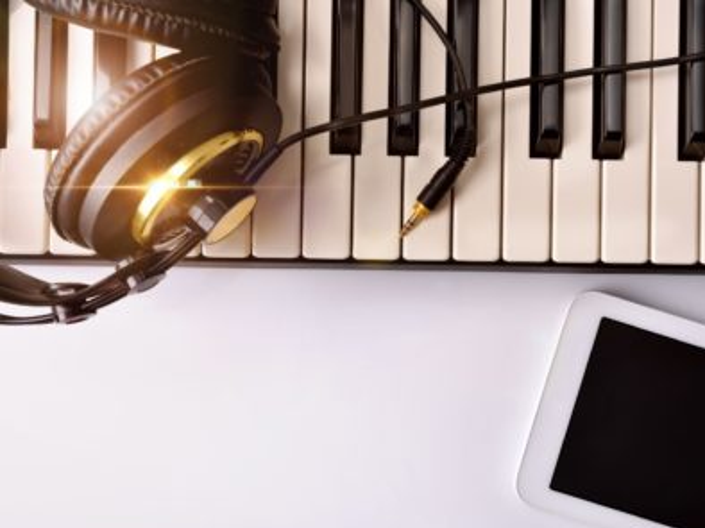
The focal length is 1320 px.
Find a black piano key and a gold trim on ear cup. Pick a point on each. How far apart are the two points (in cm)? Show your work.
Black piano key: at (50, 81), depth ≈ 61.7 cm
Gold trim on ear cup: at (186, 181), depth ≈ 56.3 cm
Offset across the image ≈ 8.8 cm
Depth offset = 61.7 - 56.3 = 5.4 cm
Straight-line distance = √(offset across the image² + depth offset²) = √(8.8² + 5.4²) = 10.3 cm
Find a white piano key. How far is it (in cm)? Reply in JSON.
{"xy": [77, 106], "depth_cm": 62.2}
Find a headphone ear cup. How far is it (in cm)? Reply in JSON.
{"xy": [152, 142], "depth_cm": 54.9}
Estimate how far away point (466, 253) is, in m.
0.637
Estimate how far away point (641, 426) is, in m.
0.698
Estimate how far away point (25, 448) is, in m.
0.694
